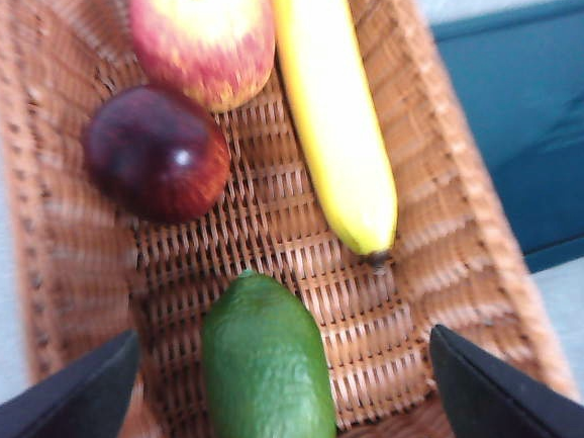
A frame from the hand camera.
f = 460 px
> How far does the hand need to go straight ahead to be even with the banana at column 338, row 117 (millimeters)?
121 millimeters from the fingertips.
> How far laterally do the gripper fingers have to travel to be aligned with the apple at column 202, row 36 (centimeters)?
My estimate is 3.8 centimeters left.
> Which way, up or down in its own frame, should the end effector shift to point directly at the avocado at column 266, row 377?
For pointing at the avocado at column 266, row 377, the required vertical shift in gripper coordinates is down.
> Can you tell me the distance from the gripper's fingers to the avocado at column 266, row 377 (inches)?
2.3 inches from the fingertips.
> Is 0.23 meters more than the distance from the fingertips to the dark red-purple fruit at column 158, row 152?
Yes.
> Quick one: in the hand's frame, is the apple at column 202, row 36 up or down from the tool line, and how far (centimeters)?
The TCP, moving up or down in gripper coordinates to center on the apple at column 202, row 36, needs to go 8.0 centimeters up.
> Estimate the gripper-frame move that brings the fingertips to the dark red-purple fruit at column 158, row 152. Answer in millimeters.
You'd move 54 millimeters left, 35 millimeters up and 84 millimeters forward.
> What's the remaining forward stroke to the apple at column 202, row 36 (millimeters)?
Something like 114 millimeters.
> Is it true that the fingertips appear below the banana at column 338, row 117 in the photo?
Yes.
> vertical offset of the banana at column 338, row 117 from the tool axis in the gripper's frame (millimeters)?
The TCP, moving up or down in the gripper's own frame to center on the banana at column 338, row 117, needs to go 44 millimeters up.
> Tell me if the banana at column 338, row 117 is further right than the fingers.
Yes.
